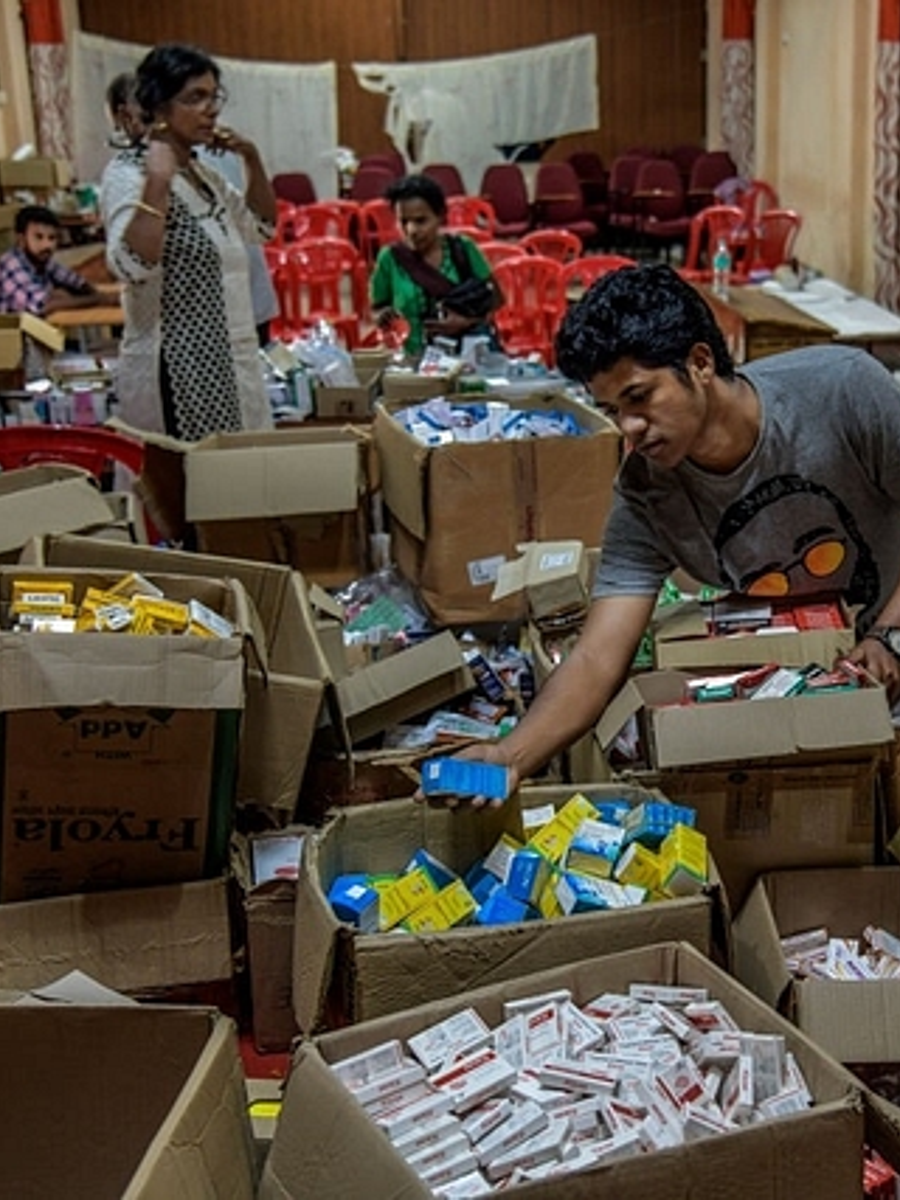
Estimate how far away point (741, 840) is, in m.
2.393
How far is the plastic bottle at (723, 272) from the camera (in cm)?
941.0
